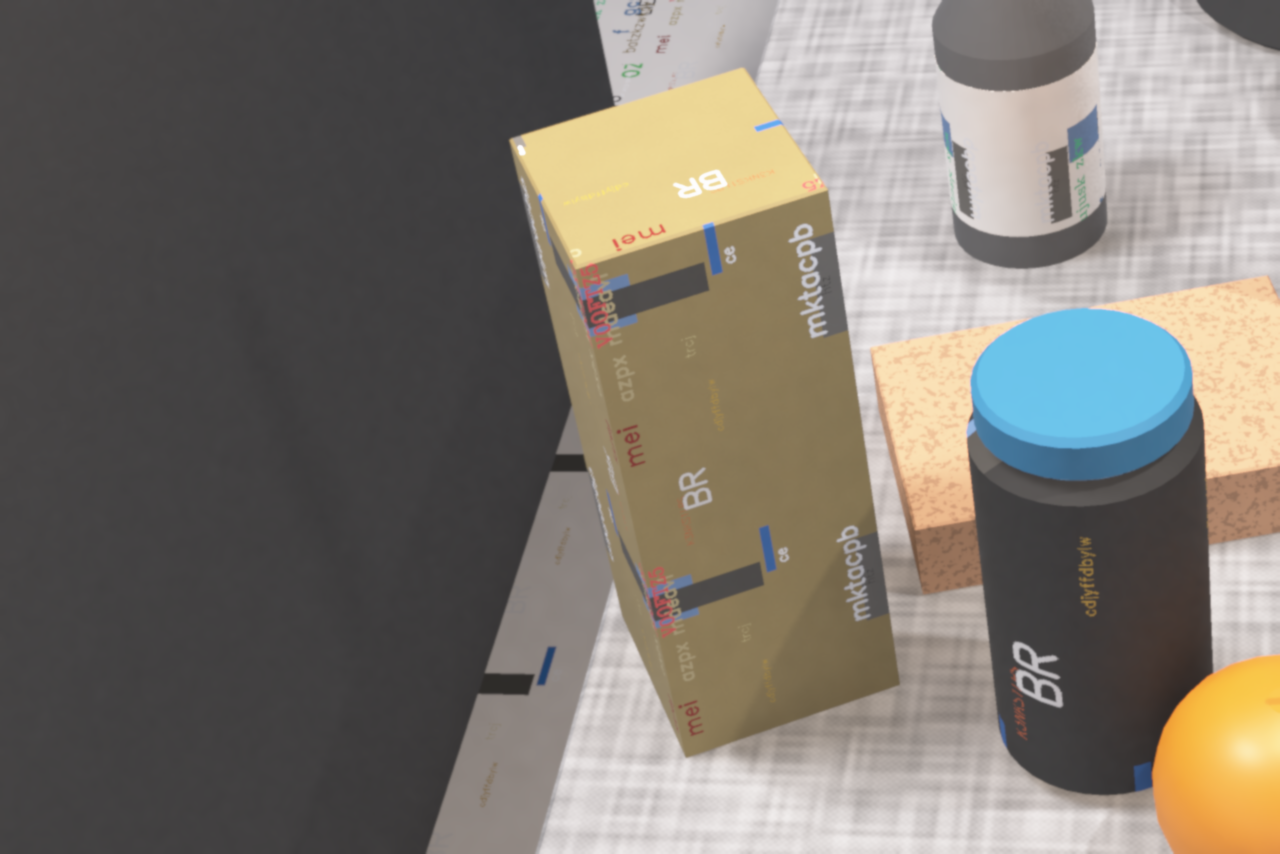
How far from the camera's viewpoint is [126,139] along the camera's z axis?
1.22m

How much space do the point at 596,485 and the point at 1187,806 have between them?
0.21 metres

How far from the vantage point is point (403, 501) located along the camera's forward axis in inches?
62.93

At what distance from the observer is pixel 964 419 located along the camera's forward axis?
2.793 feet

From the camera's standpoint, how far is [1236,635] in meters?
0.80

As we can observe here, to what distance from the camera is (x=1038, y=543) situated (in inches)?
27.22

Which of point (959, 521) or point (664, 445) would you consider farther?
point (959, 521)

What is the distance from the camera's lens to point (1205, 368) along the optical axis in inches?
33.50

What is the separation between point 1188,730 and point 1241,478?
143 millimetres

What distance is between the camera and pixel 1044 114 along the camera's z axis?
3.005 feet

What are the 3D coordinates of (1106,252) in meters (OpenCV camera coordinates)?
(0.174, -0.065, 0.958)

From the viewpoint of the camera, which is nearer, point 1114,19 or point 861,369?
point 861,369

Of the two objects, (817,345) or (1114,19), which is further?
(1114,19)

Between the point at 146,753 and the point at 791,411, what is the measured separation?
0.61 meters

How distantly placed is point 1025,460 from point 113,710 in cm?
64.7

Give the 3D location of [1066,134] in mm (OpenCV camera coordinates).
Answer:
(154, -105, 925)

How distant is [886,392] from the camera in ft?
2.85
